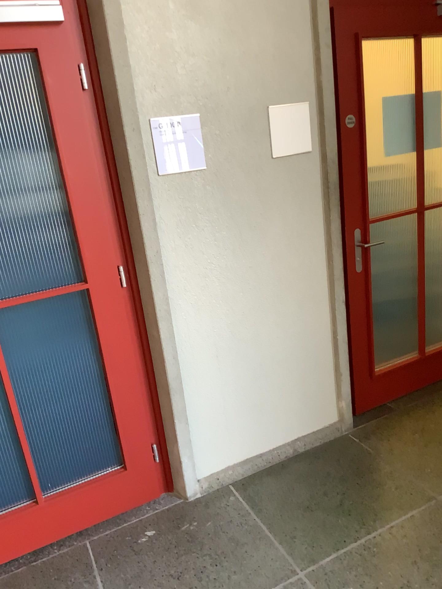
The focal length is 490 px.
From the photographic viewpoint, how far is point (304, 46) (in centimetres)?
214

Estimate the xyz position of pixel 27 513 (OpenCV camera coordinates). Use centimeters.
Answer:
(-81, 95, 207)

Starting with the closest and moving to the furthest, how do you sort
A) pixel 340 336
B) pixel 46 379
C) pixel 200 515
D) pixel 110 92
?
pixel 110 92, pixel 46 379, pixel 200 515, pixel 340 336

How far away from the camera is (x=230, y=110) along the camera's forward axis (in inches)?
80.9

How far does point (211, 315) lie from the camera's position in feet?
7.26

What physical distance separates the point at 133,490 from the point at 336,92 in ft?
6.90

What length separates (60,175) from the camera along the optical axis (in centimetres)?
188

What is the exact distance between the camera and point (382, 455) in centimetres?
243

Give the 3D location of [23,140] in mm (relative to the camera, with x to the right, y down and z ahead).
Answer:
(-730, -548, 1814)

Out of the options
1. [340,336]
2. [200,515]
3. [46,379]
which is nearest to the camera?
[46,379]

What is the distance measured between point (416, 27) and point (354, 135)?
61cm

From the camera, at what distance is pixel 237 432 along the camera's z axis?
2412 mm

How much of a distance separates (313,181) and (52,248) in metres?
1.22

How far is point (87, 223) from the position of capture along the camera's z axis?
76.7 inches

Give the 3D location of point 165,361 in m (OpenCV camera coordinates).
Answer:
(-0.24, 0.32, 2.14)

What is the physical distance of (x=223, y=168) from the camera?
6.87 ft

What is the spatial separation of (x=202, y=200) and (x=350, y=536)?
4.94 ft

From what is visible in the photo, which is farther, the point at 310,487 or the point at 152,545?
the point at 310,487

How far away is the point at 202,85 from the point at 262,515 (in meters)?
1.85

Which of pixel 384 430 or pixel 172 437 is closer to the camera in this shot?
pixel 172 437

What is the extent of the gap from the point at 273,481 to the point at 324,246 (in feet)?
3.82

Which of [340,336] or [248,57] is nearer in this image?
[248,57]

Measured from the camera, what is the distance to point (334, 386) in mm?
2631
